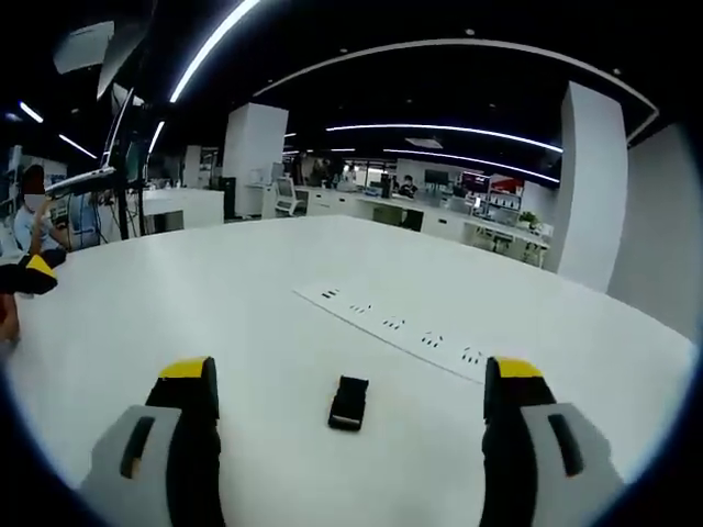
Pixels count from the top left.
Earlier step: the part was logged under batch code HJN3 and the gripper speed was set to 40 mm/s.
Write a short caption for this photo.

A small black buckle lies between two gripper fingers, near a strip with small dark markings.

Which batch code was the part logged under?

The part was logged under batch code HJN3.

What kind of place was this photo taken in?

An open-plan office

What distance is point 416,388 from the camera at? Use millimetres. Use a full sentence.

In this image, the depth of point 416,388 is roughly 148 millimeters.

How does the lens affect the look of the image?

The wide-angle lens bends straight lines into curves and leaves the corners dark.

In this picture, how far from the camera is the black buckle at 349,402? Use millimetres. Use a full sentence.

From where the picture was taken, the black buckle at 349,402 is about 127 millimeters away.

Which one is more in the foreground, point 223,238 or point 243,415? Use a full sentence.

When point 223,238 and point 243,415 are compared by distance to the camera, the closer is point 243,415.

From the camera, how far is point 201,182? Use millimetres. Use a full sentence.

From where the picture was taken, point 201,182 is about 4615 millimeters away.

